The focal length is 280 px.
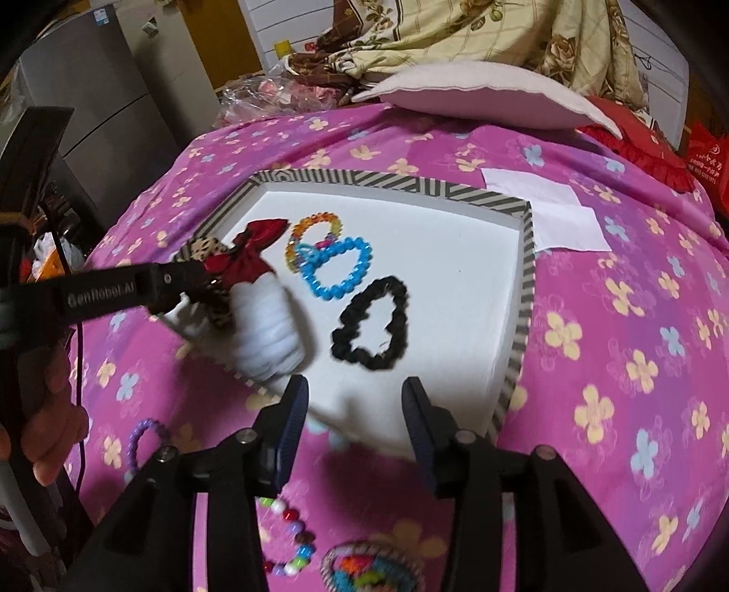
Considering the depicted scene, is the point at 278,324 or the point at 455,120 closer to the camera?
the point at 278,324

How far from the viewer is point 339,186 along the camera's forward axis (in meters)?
0.294

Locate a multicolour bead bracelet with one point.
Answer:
(292, 538)

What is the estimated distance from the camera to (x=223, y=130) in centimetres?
63.8

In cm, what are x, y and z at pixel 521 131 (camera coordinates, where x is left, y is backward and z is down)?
(-28.4, -33.1, -30.2)

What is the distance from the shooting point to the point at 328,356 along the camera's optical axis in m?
0.200

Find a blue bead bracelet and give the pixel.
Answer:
(365, 264)

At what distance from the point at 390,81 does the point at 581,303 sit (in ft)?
1.302

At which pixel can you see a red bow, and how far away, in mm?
[255,246], 270 mm

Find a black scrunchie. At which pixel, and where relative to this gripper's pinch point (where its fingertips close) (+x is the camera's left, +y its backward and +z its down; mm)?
(401, 319), offset (-34, -64, -31)

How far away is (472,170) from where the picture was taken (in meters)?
0.294

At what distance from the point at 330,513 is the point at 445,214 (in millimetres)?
271

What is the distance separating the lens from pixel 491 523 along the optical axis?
0.143 feet

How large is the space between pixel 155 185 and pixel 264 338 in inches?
29.48

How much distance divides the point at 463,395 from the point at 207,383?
0.200 m

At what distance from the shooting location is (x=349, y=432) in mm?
165

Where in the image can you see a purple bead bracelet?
[141,437]

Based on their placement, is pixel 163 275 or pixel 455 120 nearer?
pixel 163 275

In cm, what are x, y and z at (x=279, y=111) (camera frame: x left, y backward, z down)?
(21.6, -65.5, -59.7)

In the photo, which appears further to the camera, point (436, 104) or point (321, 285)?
point (436, 104)

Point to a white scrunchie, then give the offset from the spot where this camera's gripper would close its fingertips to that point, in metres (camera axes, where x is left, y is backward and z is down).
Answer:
(269, 328), offset (0.054, -0.043, -0.026)

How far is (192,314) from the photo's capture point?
10.05 inches

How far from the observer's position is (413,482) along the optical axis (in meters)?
0.142
